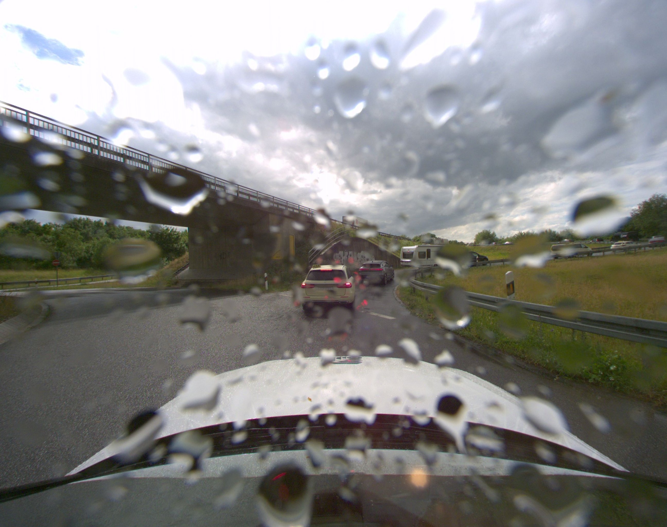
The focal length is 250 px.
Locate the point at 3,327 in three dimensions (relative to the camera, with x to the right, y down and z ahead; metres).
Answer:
(-7.50, 1.45, 5.59)

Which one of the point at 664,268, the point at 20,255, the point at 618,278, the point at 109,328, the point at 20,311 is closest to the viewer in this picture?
the point at 109,328

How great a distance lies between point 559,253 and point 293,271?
3395 cm

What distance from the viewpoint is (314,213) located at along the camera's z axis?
100 ft

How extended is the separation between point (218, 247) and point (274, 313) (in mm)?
21086

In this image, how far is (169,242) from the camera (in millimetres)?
69298

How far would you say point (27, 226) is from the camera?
6115 centimetres

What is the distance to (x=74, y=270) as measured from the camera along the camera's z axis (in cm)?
4655

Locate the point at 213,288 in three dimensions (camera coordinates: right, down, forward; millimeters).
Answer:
(-9166, 1904, 18374)

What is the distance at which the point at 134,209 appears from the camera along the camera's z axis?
1633cm

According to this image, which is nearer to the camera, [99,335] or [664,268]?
[99,335]

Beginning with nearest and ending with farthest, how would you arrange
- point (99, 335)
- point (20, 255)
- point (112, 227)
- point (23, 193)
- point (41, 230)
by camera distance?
point (99, 335), point (23, 193), point (20, 255), point (41, 230), point (112, 227)

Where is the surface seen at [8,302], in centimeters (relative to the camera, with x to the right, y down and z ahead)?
(-1047, 128, 794)

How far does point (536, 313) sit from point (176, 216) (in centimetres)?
2215

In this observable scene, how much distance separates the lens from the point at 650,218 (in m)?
60.6

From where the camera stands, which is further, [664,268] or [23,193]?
[664,268]

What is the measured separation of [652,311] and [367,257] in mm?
21591

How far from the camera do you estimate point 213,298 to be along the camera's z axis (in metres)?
11.8

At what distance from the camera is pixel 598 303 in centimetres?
810

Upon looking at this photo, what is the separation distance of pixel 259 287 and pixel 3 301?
34.9 feet

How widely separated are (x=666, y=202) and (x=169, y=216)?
10411cm

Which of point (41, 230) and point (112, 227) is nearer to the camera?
point (41, 230)

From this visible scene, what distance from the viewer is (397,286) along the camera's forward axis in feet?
44.0
